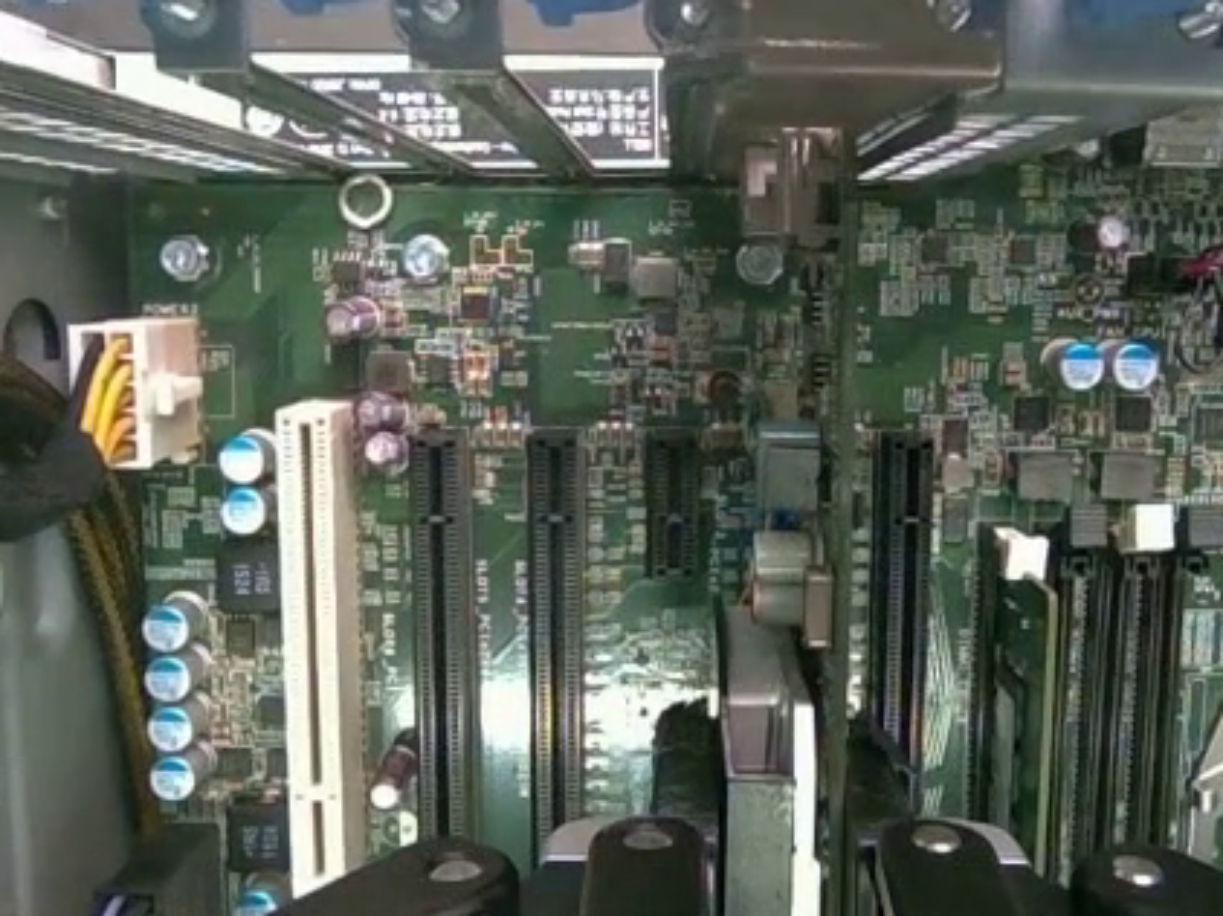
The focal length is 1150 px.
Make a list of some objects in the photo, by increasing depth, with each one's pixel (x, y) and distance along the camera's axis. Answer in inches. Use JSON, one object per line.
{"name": "white power connector", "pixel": [160, 352], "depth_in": 7.3}
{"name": "white PCI slot", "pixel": [317, 485], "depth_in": 7.6}
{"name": "silver blue capacitor", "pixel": [244, 511], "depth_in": 7.8}
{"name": "silver blue capacitor", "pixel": [1134, 366], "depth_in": 7.8}
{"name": "silver blue capacitor", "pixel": [1076, 366], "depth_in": 7.9}
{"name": "silver blue capacitor", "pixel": [181, 618], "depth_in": 7.9}
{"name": "silver blue capacitor", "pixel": [172, 676], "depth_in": 7.9}
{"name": "silver blue capacitor", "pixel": [172, 729], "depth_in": 7.9}
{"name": "silver blue capacitor", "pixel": [175, 778], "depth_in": 7.9}
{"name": "black expansion slot", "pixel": [439, 468], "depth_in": 8.0}
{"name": "black expansion slot", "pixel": [673, 462], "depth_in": 8.0}
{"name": "black expansion slot", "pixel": [902, 462], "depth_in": 8.0}
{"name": "black expansion slot", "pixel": [554, 459], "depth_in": 8.1}

